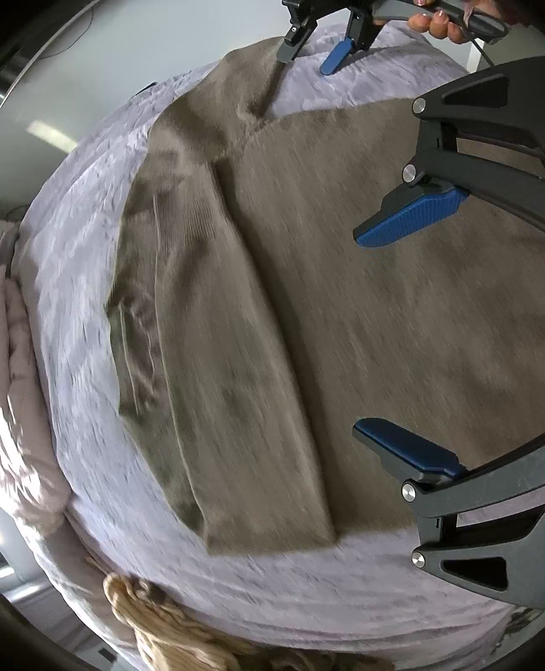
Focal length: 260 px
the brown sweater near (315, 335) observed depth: 7.5 inches
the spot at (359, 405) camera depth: 7.0 inches
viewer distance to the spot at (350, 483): 6.7 inches
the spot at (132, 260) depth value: 9.3 inches
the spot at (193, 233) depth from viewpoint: 8.8 inches
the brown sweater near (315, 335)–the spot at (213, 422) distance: 4.6 inches
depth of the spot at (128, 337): 9.2 inches
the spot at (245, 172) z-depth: 8.4 inches
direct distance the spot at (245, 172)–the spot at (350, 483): 11.3 inches
